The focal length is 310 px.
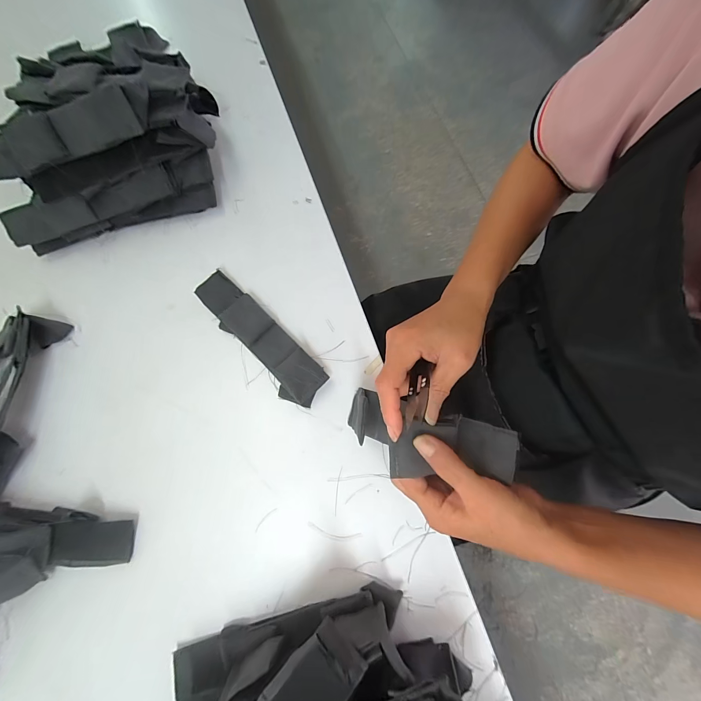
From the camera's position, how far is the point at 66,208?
15.20 inches

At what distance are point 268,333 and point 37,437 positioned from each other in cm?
28.7

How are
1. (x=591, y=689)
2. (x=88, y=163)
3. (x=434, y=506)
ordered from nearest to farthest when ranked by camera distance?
(x=434, y=506), (x=88, y=163), (x=591, y=689)

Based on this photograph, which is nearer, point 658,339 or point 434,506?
point 658,339

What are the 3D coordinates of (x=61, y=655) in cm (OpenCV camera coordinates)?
(-28.3, 29.8, 30.4)

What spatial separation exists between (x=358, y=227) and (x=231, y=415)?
1.126m

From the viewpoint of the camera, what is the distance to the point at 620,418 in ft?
0.683

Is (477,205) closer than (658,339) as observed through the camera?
No

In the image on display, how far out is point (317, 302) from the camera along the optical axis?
1.320ft

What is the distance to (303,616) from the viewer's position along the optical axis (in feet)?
0.978

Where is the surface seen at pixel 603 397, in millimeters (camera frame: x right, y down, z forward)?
(174, 33, 214)

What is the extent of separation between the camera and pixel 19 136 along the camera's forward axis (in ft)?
1.132

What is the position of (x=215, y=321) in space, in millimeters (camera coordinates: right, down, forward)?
(-170, -36, 391)

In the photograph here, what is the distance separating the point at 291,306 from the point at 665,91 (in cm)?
35.1

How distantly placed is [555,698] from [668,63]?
1.531m

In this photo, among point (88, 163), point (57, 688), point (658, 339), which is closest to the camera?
point (658, 339)

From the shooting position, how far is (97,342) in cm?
39.0

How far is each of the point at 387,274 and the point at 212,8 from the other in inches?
33.43

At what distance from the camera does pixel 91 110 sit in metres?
0.339

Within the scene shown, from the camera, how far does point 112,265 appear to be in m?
0.412

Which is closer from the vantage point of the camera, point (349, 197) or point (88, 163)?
point (88, 163)

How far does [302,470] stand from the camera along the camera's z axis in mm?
348

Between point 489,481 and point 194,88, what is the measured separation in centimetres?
55.2
